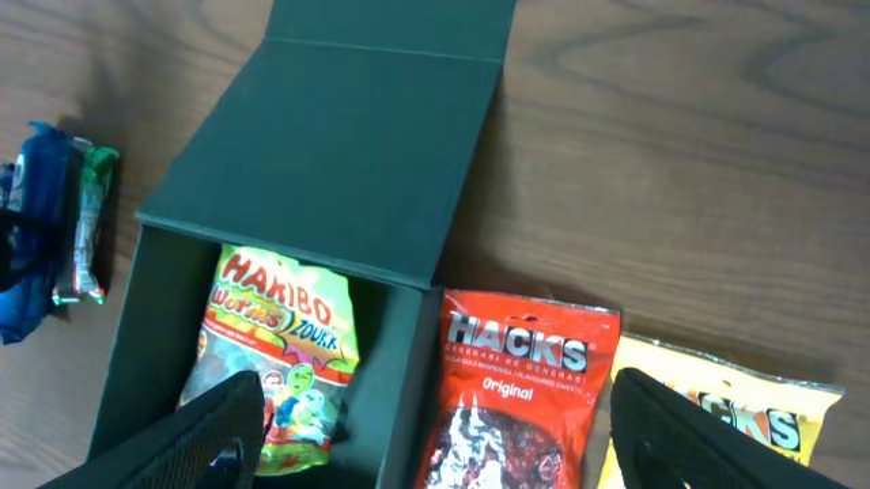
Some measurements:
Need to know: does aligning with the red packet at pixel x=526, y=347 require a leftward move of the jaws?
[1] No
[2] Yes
1
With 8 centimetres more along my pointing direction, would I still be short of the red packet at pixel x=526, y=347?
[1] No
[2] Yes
2
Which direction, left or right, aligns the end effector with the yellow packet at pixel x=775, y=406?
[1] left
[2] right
2
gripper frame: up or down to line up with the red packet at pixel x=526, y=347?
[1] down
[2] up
1
